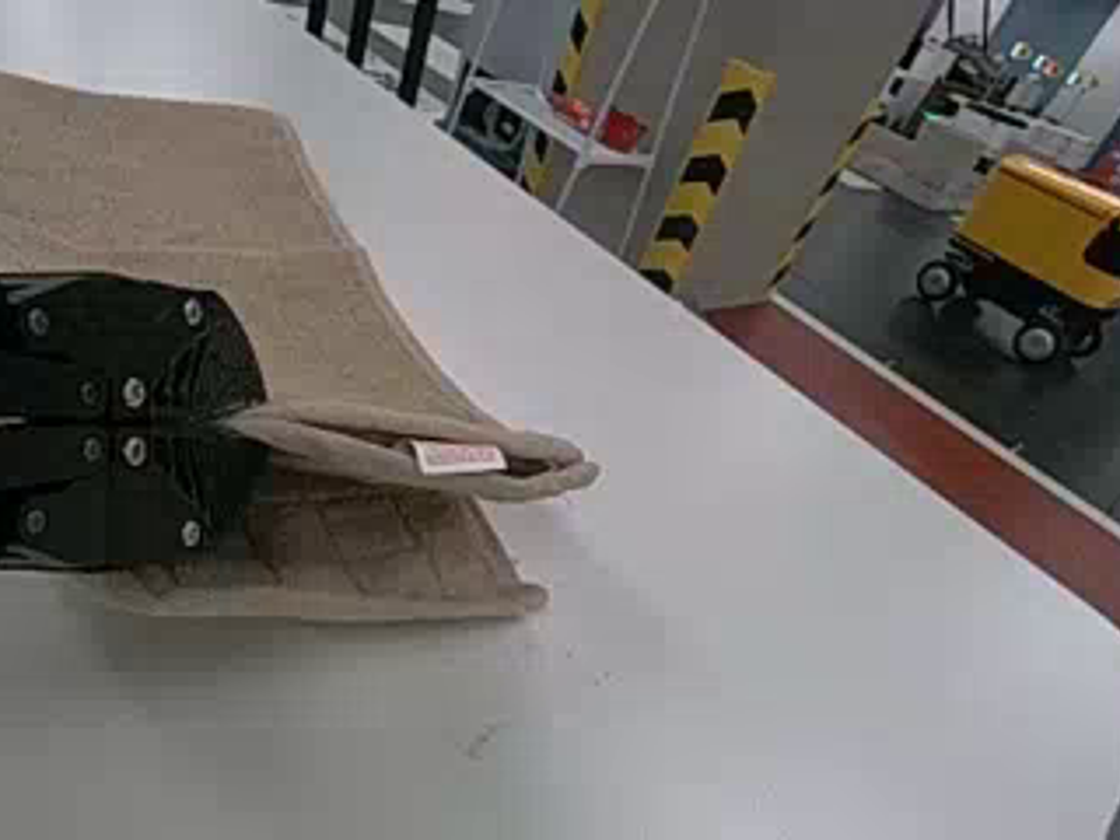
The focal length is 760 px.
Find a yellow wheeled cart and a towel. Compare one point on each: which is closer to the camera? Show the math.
Yellow wheeled cart: at (1055, 239), depth ≈ 327.6 cm
Towel: at (190, 166), depth ≈ 44.0 cm
Compare the depths: 44.0 < 327.6
Closer: towel
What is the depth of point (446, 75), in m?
3.754
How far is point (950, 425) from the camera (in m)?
2.650
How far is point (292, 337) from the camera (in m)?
0.336
